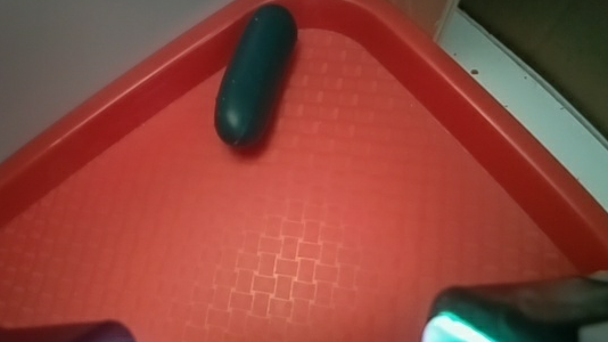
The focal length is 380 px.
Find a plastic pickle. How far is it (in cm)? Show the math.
Pixel: (255, 73)
Edges: (228, 65), (283, 86)
Span in the image = √((283 − 228)² + (86 − 65)²) = 59 px
Real span ≈ 2.6 cm
Distance from the camera = focal length × real span ÷ span in the image = 380 × 2.6 ÷ 59 = 16.7 cm
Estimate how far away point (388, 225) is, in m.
0.16
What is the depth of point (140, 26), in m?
0.16
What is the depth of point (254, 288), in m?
0.16
